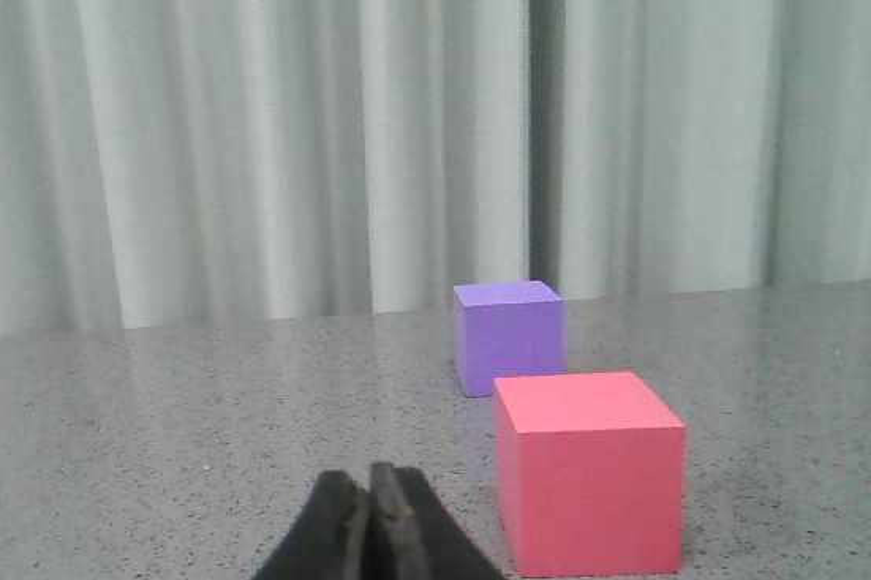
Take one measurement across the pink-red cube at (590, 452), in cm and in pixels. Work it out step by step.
True size ≈ 8.1 cm
Opposite edges: (589, 374), (594, 575)
Size in pixels = √((594 - 589)² + (575 - 374)²) = 201 px
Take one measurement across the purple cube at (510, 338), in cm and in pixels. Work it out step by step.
True size ≈ 6.5 cm
Opposite edges: (456, 338), (561, 338)
Size in pixels = 561 - 456 = 105 px
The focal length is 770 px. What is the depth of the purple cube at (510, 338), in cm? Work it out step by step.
Distance = focal length · true size / size in pixels = 770 · 6.5 / 105 = 47.7 cm
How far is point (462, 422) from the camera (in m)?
0.449
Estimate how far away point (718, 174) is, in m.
0.695
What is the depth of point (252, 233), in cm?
70.7
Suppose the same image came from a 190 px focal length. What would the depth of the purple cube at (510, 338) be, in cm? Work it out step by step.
Distance = focal length · true size / size in pixels = 190 · 6.5 / 105 = 11.8 cm
